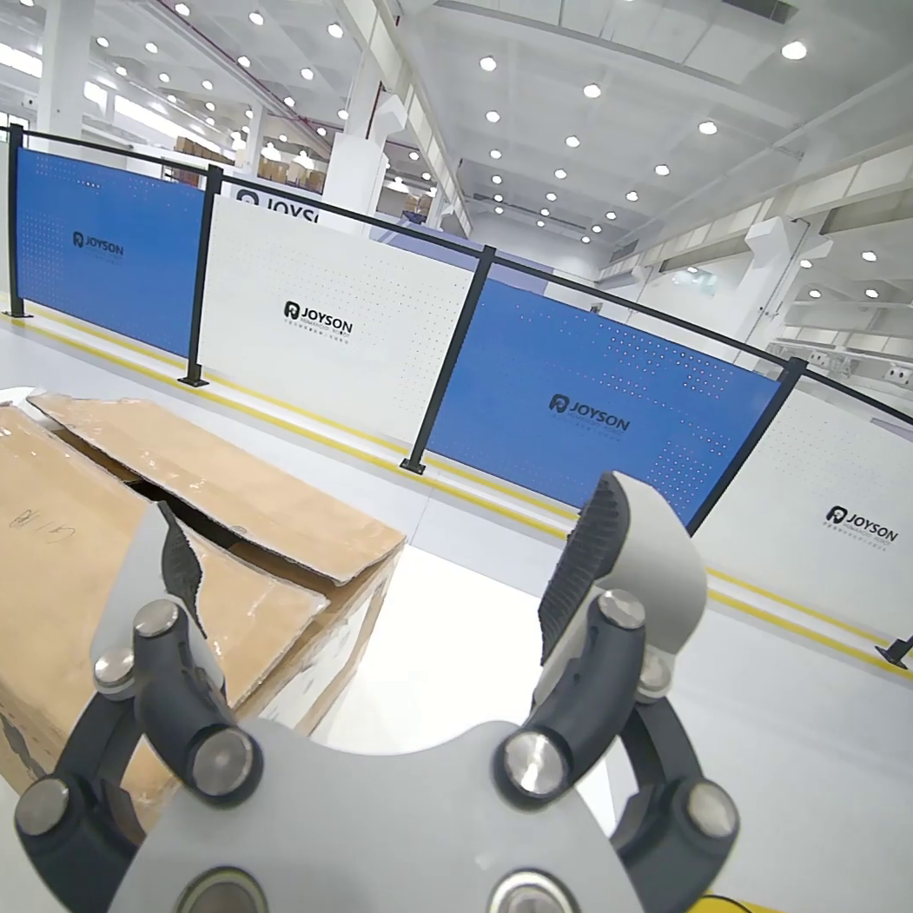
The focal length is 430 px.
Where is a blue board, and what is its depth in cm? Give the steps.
Pixel: (109, 243)
Edge pixels: (88, 320), (121, 170)
Apparent size = √((121 − 88)² + (320 − 170)²) = 154 px
True size ≈ 88.8 cm
Depth = focal length × true size / apparent size = 430 × 88.8 / 154 = 247.9 cm
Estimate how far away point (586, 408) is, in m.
2.084
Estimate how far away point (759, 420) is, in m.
1.877
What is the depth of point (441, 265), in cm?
204.4
